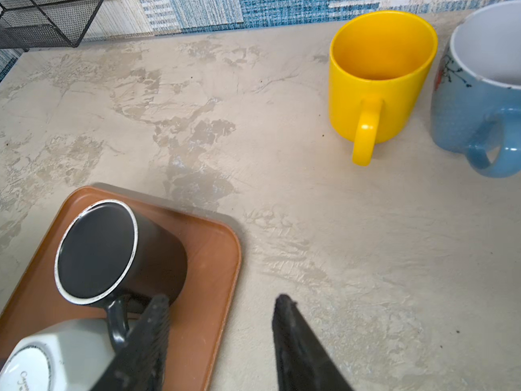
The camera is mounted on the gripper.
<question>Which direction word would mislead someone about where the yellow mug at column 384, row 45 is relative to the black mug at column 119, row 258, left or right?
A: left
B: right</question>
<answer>A</answer>
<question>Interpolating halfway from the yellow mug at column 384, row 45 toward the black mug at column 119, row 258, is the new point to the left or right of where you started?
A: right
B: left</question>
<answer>B</answer>
